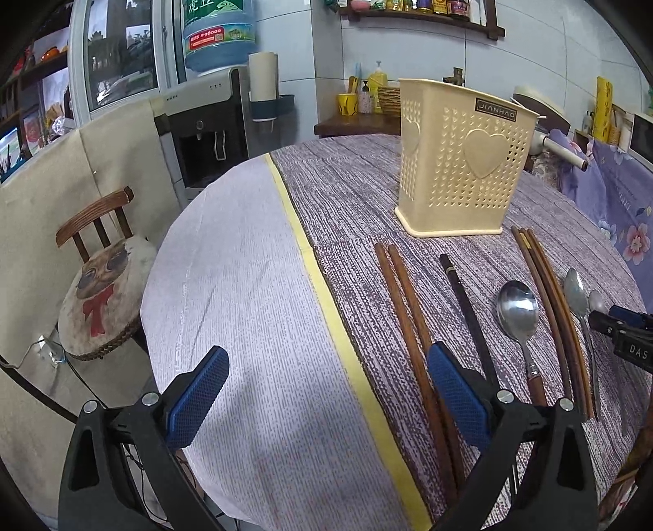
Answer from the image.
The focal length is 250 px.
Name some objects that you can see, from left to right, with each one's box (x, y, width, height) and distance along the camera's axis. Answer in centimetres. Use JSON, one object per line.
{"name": "paper towel roll", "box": [249, 52, 29, 50], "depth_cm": 52.5}
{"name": "yellow cup", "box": [337, 94, 21, 22], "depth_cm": 90.4}
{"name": "yellow soap bottle", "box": [368, 61, 20, 53], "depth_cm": 86.7}
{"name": "brown wooden chopstick", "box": [374, 243, 84, 264], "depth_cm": 12.2}
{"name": "wicker basket", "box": [378, 87, 23, 30], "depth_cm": 69.6}
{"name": "cream plastic basket", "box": [395, 79, 143, 158], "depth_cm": 17.7}
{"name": "black chopstick", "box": [440, 254, 59, 133], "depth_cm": 13.6}
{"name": "metal spoon", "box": [497, 281, 50, 125], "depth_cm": 14.6}

